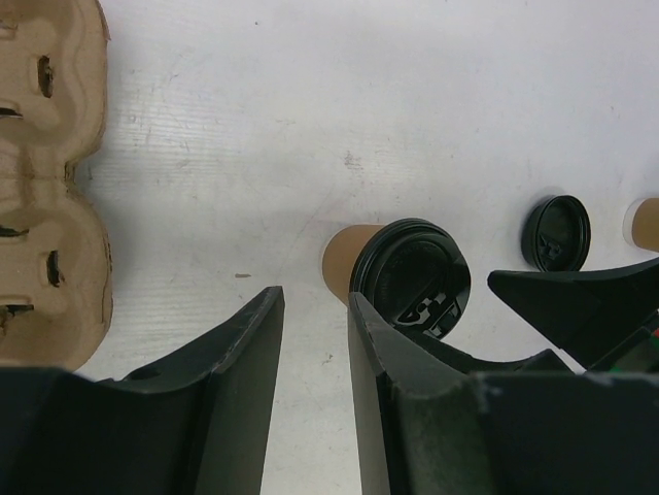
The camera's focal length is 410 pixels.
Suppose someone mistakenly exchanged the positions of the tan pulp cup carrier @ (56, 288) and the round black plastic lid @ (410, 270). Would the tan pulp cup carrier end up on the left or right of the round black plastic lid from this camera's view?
Right.

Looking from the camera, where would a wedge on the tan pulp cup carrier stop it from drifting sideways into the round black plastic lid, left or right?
Right.

